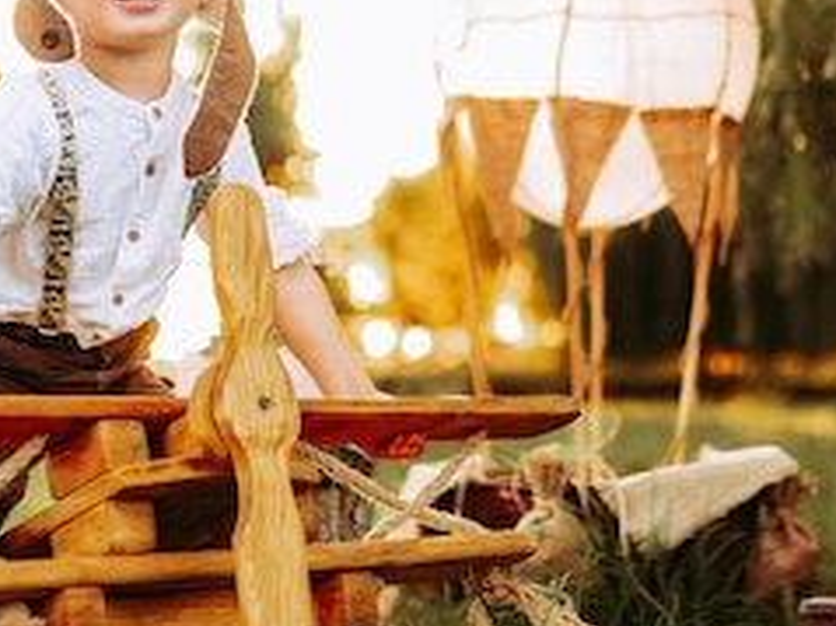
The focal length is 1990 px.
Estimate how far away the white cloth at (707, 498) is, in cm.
398.2
